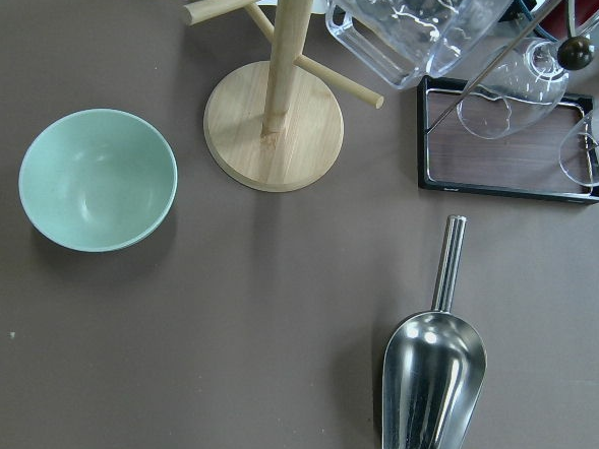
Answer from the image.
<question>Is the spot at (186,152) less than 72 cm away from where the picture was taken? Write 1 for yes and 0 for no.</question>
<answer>1</answer>
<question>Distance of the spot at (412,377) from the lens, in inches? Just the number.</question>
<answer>17.4</answer>
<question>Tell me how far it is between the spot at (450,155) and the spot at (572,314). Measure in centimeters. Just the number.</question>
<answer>21.4</answer>
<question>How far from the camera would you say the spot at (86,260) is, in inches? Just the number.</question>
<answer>17.8</answer>
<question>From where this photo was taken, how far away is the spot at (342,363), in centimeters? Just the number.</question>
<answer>45.9</answer>
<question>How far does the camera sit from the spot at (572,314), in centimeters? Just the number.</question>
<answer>50.6</answer>
